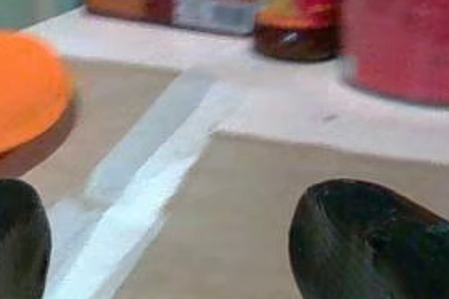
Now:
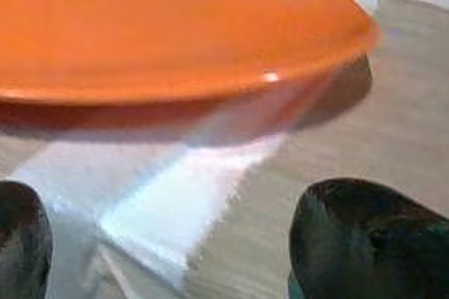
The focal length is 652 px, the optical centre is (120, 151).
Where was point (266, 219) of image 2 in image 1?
out of view
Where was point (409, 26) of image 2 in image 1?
[229, 167]
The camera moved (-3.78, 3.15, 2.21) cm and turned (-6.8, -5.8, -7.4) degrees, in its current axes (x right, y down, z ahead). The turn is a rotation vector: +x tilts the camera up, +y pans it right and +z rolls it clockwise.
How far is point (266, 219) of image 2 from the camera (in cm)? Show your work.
Match in image 1: out of view, so can't triangulate
Depth ~ 13.5 cm
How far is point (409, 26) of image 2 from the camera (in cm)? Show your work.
Match in image 1: (229, 167)
Lens distortion: small
With the camera's turn undone = (229, 167) rotated by (6.8, 5.8, 7.4) degrees = (301, 108)
Disparity in x = 301 - 409 = -108 px
Pixels from centre = 301 - 120 = 181 px
Depth = (focal length * move right - pixels from centre * move ahead) / disparity = (652 * (-3.78) - 181 * 2.21) / (-108) = (-2464.56 - 400.01) / (-108) = -2864.57 / (-108) = 26.5 cm
